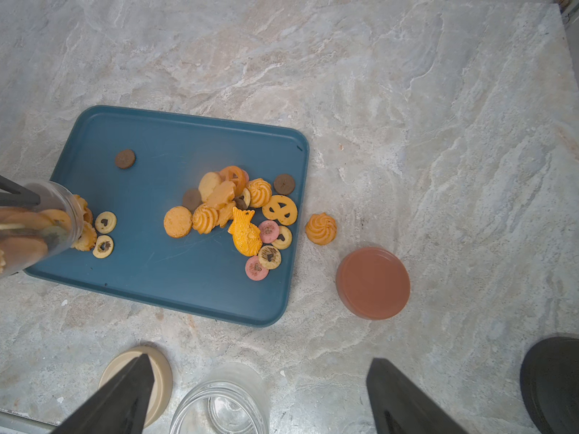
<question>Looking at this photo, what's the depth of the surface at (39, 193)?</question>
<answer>Looks like 24.1 cm.</answer>
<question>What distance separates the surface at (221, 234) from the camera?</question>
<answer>It's 32.9 cm away.</answer>
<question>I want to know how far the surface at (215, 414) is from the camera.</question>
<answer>Somewhere near 26.5 cm.</answer>
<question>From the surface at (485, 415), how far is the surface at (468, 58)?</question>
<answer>Around 47.4 cm.</answer>
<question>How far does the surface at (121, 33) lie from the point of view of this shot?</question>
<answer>That's 44.4 cm.</answer>
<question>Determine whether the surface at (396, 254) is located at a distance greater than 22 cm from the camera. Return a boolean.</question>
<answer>true</answer>
